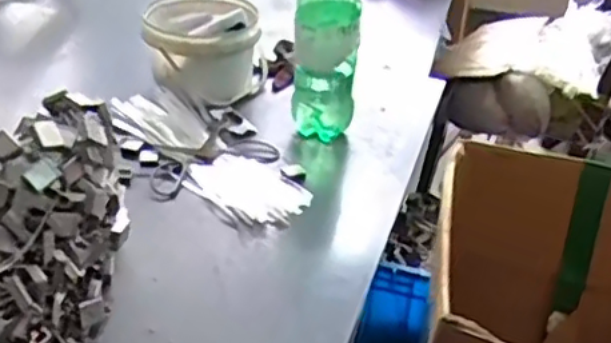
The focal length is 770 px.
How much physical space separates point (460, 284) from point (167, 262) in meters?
0.72

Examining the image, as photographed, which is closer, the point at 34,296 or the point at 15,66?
the point at 34,296

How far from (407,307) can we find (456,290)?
102mm

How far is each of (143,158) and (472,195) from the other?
21.86 inches

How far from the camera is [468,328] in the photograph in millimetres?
881

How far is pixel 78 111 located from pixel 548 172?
2.462ft

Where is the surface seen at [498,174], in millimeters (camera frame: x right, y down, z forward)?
(318, 4, 1272)

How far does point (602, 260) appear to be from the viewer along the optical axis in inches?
52.12

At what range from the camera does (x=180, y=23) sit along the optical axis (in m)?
1.48

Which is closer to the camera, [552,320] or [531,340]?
[552,320]

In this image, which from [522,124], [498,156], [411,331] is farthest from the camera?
[522,124]

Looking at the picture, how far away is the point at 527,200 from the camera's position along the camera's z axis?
4.372 ft

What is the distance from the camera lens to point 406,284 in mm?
1503

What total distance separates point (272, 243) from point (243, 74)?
0.42 meters

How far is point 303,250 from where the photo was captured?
1.06m

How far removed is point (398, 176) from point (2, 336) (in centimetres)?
67.9

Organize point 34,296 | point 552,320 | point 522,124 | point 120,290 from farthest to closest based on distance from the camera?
1. point 522,124
2. point 552,320
3. point 120,290
4. point 34,296

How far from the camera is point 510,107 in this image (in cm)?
181.0

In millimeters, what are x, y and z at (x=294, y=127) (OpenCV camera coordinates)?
(-19, -74, 1296)

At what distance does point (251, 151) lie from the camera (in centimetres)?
125.7

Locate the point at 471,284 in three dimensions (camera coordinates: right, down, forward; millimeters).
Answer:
(319, 218, 1489)

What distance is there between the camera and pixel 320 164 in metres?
1.22
